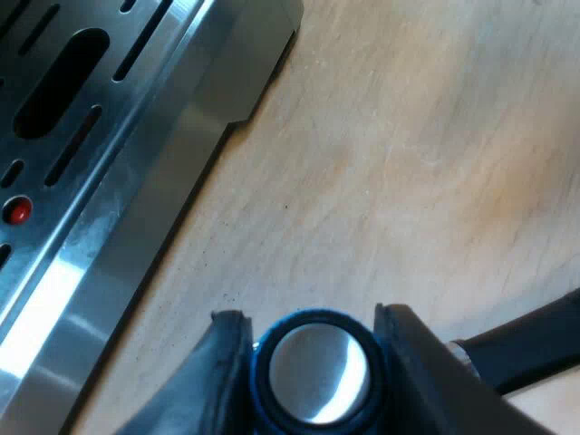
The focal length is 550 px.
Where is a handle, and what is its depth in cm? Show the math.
Location: (530, 349)
Edges: (519, 317), (545, 377)
Apparent span = sqrt((545 - 519)^2 + (377 - 317)^2) = 65 px
Actual span: about 2.3 cm
Distance = focal length * actual span / apparent span = 550 * 2.3 / 65 = 19.5 cm
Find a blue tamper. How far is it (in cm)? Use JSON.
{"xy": [317, 372], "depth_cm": 9.9}
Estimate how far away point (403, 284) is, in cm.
22.6
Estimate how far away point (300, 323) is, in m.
0.103
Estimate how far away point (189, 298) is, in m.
0.233
